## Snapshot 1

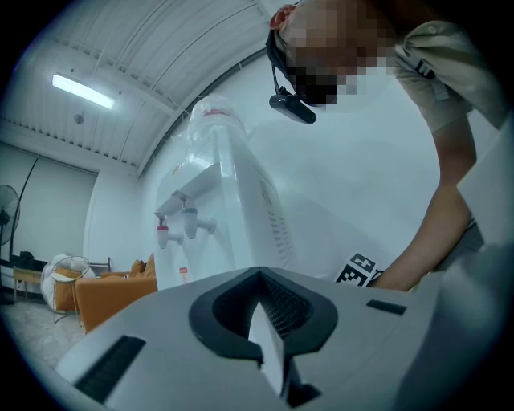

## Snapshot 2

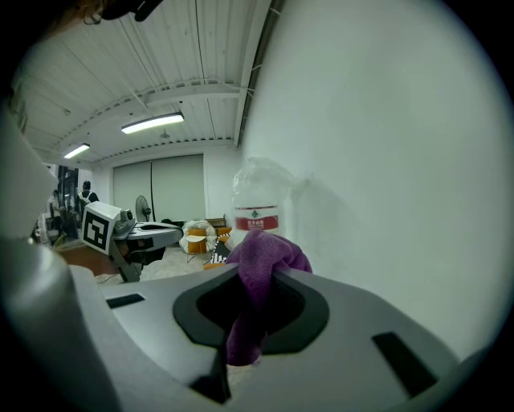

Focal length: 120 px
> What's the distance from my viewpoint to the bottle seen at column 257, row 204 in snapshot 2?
51.2 cm
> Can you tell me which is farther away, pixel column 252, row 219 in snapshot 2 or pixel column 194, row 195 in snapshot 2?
Pixel column 194, row 195 in snapshot 2
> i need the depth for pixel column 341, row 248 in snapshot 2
36.2 cm
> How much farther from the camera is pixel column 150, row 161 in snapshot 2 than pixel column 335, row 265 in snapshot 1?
261.6 cm
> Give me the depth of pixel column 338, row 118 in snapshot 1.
43.6 cm
